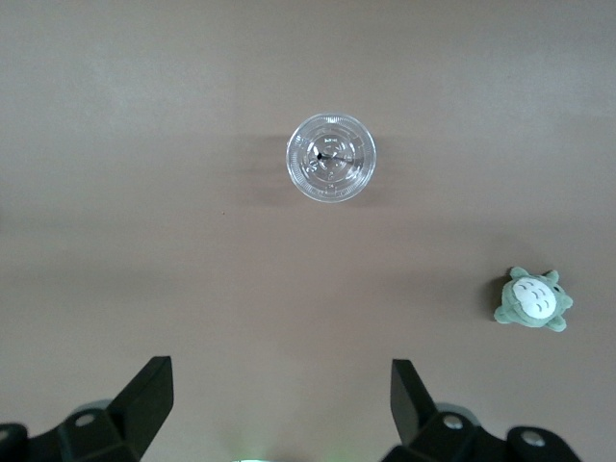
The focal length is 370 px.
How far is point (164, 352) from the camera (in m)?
0.629
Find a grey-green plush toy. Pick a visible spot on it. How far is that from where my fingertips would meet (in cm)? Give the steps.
Where the fingertips would meet: pixel (285, 368), depth ≈ 16.4 cm
Grey-green plush toy: pixel (535, 302), depth ≈ 53.7 cm
Forward = object depth - fingertip depth = 53.7 - 16.4 = 37.3 cm
Right of the fingertips ≈ 33.8 cm
Down from the fingertips ≈ 4.2 cm
Total distance = sqrt(forward^2 + right^2 + down^2) = sqrt(37.3^2 + 33.8^2 + 4.2^2) = 50.5 cm
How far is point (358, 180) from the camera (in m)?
0.415
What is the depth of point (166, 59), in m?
0.522
